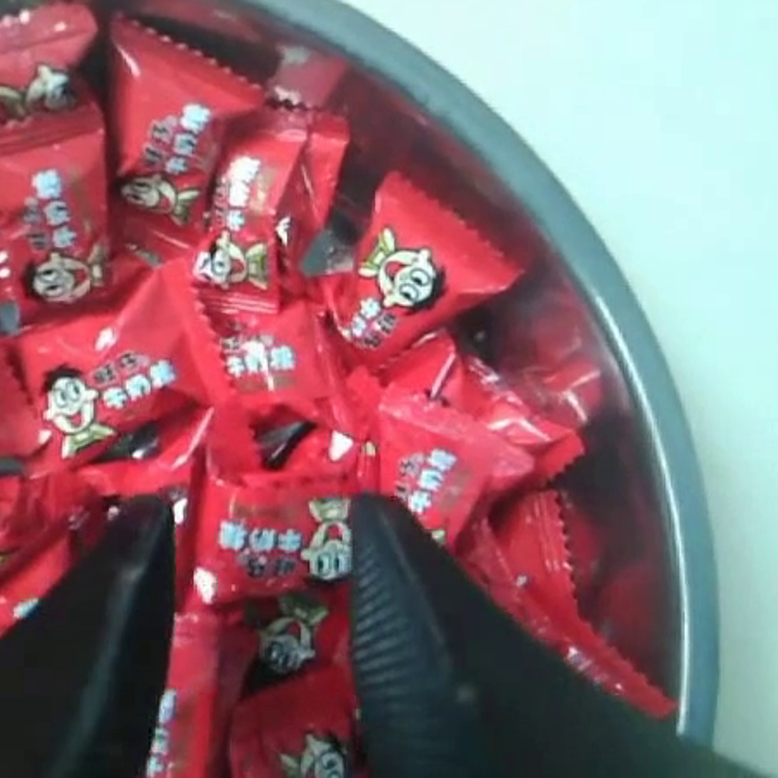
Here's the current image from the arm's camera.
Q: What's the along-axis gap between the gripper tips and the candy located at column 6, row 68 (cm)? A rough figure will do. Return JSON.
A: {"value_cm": 4}
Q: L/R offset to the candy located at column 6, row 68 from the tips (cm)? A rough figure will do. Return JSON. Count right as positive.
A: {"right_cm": -4}
